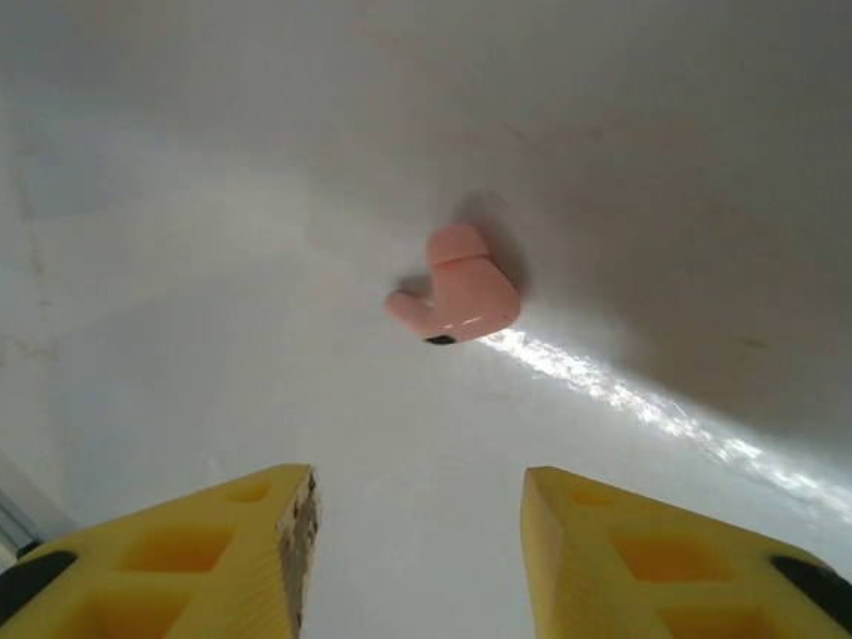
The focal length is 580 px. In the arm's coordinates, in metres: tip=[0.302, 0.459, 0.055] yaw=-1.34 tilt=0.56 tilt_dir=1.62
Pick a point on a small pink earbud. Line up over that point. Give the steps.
Small pink earbud: pixel (475, 298)
Going straight down, the gripper lands at: (510, 390)
Offset right in the image ≈ -0.004 m
Offset up in the image ≈ 0.025 m
Image right, in the arm's axes = (cos(yaw), sin(yaw)) = (cos(-1.34), sin(-1.34)) = (0.229, -0.973)
Image up, in the arm's axes = (-sin(yaw), cos(yaw)) = (0.973, 0.229)
Move = offset right × image right + offset up × image up = -0.004 × (0.229, -0.973) + 0.025 × (0.973, 0.229) = (0.023, 0.010) m
New position = tip + move = (0.302, 0.459) + (0.023, 0.010) = (0.325, 0.469) m
Distance to move = √(0.023² + 0.010²) = 0.025 m
Already lined up (within 0.02 m)? 0.025 ≥ 0.02, so no
